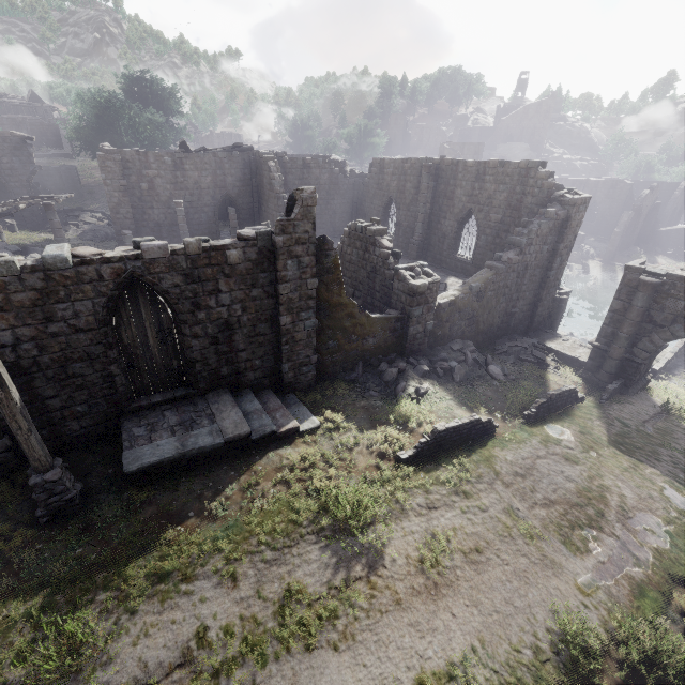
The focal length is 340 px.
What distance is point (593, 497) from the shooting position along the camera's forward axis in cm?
941

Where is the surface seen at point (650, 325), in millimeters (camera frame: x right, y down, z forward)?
(12971, -699, 14438)

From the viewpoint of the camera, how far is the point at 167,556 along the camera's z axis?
719 centimetres

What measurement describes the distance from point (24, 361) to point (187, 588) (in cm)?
659

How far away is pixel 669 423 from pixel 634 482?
5.87 meters

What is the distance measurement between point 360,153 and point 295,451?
83243 millimetres

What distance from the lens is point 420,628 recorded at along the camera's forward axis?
6262 millimetres

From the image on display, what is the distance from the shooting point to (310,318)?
11.7 m

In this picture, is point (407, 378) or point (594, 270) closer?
point (407, 378)

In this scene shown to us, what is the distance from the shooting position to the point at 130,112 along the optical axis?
109 feet

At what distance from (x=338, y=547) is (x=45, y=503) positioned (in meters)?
6.64

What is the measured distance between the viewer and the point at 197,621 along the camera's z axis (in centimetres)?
617

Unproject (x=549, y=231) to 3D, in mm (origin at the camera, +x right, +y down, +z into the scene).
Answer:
(10346, -5534, 17109)

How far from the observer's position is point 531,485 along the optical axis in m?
9.55

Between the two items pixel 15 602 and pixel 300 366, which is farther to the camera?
pixel 300 366

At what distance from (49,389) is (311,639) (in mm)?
8562

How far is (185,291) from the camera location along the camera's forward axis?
31.2ft

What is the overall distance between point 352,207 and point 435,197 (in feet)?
34.2

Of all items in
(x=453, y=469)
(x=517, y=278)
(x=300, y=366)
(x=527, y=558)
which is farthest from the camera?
(x=517, y=278)

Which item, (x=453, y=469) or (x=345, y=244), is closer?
(x=453, y=469)

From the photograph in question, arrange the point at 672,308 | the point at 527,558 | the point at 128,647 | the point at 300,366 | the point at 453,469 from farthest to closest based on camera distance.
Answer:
the point at 672,308, the point at 300,366, the point at 453,469, the point at 527,558, the point at 128,647

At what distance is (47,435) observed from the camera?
9.25m

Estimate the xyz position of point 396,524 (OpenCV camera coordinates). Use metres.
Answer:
(1.28, 4.32, 8.11)
